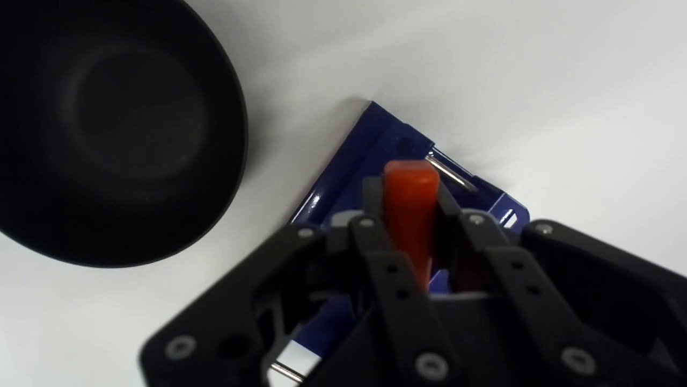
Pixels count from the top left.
Question: Compute the norm of the vector from the spot at pixel <464, 238> to the bowl located at <137, 113>.
Answer: 10.5 in

Question: How far is the spot at pixel <439, 70> from the spot located at <375, 135>?
Answer: 2.6 in

Question: The spot located at <375, 135> is less than 24 in from camera, true? Return a boolean.
Answer: true

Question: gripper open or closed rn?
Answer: It looks closed around an orange-red object.

Question: Tell me how far into the scene the bowl located at <137, 113> sits, measured from the camera.
Answer: 11.5 in

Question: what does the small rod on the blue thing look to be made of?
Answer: shiny metal

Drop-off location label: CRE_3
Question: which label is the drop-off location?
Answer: The drop-off location is CRE_3.

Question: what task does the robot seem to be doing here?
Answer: picking up or placing an orange-red object

